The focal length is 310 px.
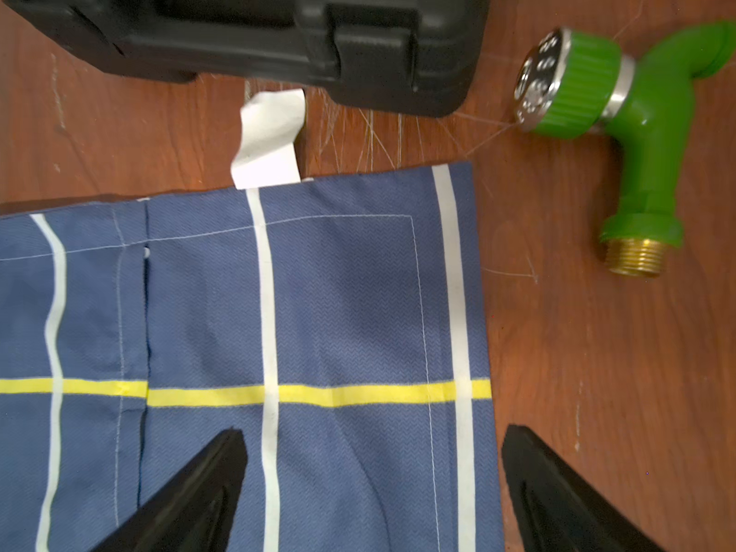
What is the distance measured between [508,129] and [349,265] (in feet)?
0.364

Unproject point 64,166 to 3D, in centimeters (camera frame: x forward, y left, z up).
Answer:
(21.6, 20.5, 6.9)

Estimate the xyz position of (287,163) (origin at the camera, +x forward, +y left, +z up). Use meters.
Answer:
(0.181, 0.046, 0.061)

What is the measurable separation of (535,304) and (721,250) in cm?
9.1

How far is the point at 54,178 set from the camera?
0.217 metres

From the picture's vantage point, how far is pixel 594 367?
15.1 centimetres

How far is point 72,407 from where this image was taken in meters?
0.201

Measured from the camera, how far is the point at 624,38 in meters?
0.157

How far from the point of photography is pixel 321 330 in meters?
0.173

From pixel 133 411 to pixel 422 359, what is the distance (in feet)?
0.576

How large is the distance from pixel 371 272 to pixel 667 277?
14.9 centimetres

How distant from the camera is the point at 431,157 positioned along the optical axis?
0.171 metres

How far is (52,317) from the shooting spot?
208 mm

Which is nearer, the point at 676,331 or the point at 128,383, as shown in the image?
the point at 676,331

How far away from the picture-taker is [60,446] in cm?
20.1

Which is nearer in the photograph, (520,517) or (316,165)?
(520,517)

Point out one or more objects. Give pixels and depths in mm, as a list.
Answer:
- black case [260, 32]: 147 mm
- white care tag [268, 138]: 187 mm
- green hose nozzle [618, 106]: 131 mm

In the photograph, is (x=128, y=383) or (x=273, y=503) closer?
(x=273, y=503)
